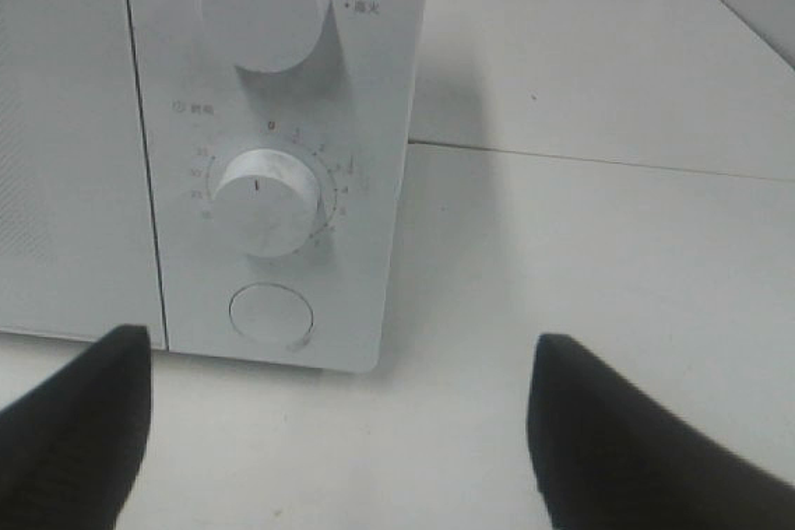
- From the jaws, how far left or right is the button near (271, 316)? Measure in mm. Roughly is fine. Answer in a sentence.
- For the fingers to line up with the button near (271, 316), the hand should shift 29 millimetres to the left.
- How far does the arm still need to advance before the fingertips are even with the button near (271, 316)? Measure in mm. Roughly is fine. Answer in a sentence.
- The gripper's remaining advance to be level with the button near (271, 316) is 156 millimetres.
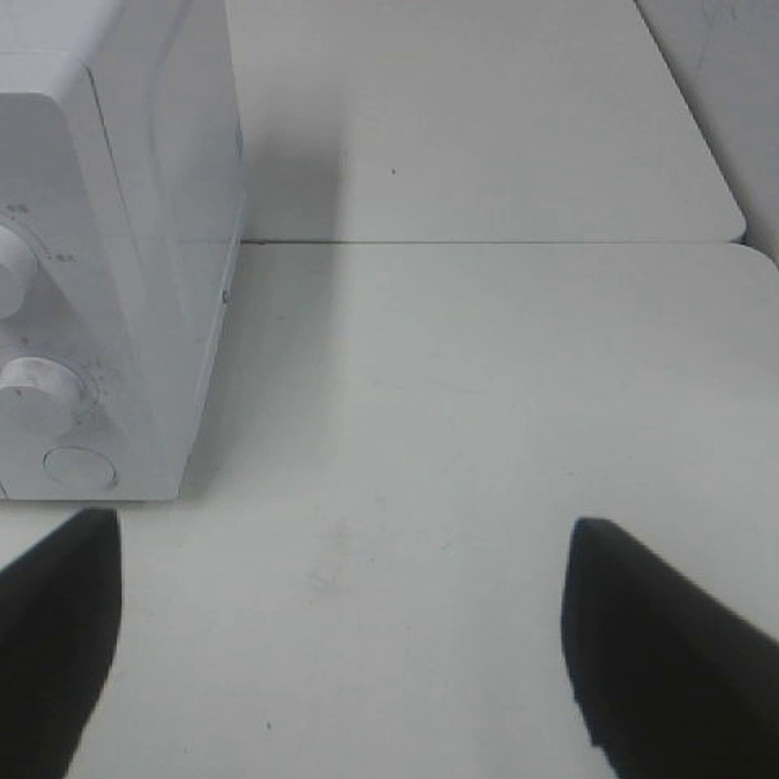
- From the jaws, how far left or right is the microwave near (156, 148)? Measure in mm. Roughly is fine. Answer in a sentence.
- For the fingers to line up with the microwave near (156, 148), the hand should shift 86 millimetres to the left.
- How far does the arm still need to advance before the fingertips are even with the microwave near (156, 148)? Measure in mm. Roughly is fine. Answer in a sentence.
- The gripper's remaining advance to be level with the microwave near (156, 148) is 298 millimetres.
